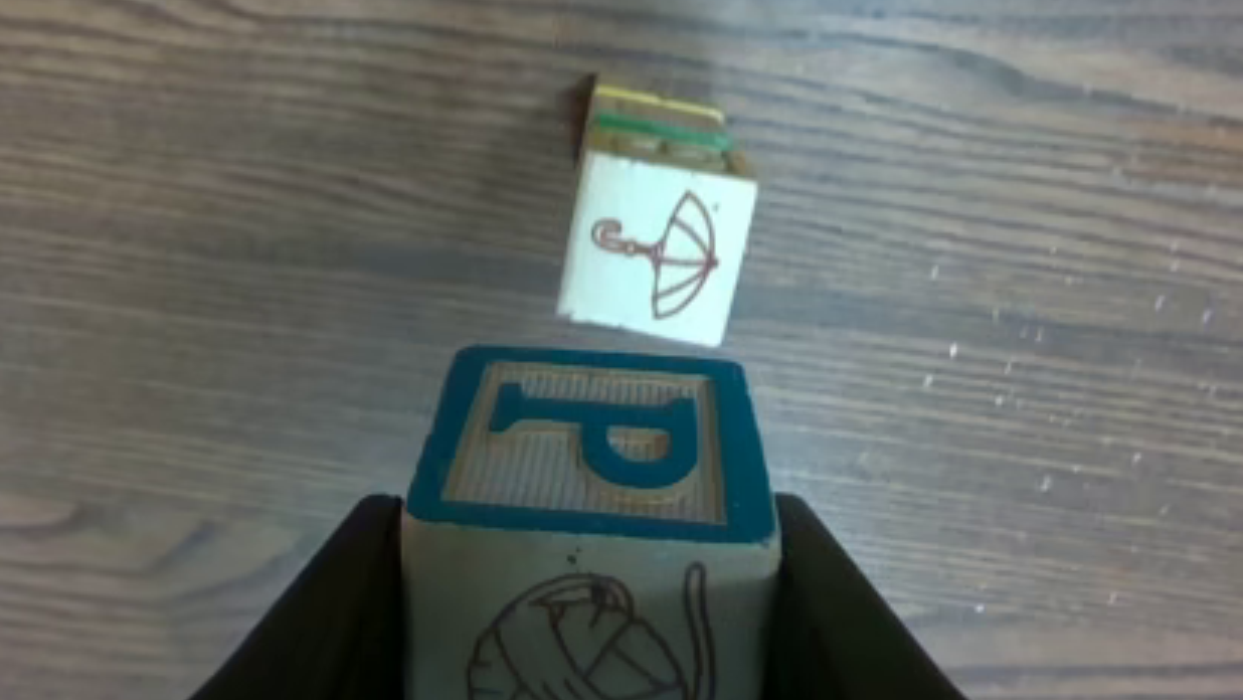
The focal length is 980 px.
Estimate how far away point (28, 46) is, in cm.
25.9
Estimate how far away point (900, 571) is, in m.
0.279
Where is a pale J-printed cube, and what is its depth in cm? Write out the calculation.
Pixel: (589, 508)
Opposite edges: (402, 547), (776, 547)
Size in the image = 776 - 402 = 374 px
Real size ≈ 3.0 cm
Depth = focal length · real size / size in the image = 980 · 3.0 / 374 = 7.9 cm
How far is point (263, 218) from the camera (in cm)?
26.6
